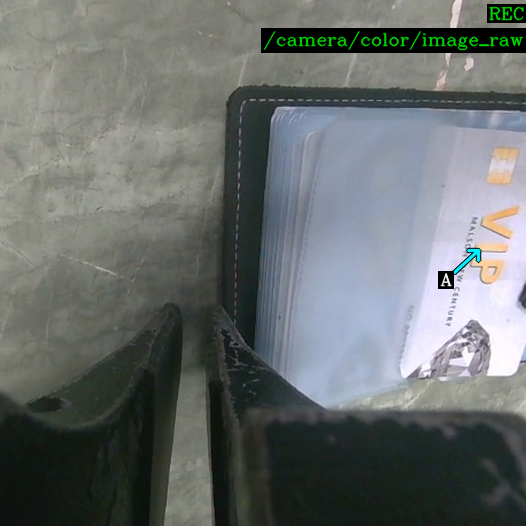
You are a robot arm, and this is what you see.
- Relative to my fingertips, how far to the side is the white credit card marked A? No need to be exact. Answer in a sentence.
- Taken left-right from the claw, the white credit card marked A is located 92 millimetres to the right.
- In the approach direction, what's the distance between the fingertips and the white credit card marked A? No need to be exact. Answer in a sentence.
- Depth-wise, along the approach, the white credit card marked A lies in front of the fingers by 22 millimetres.
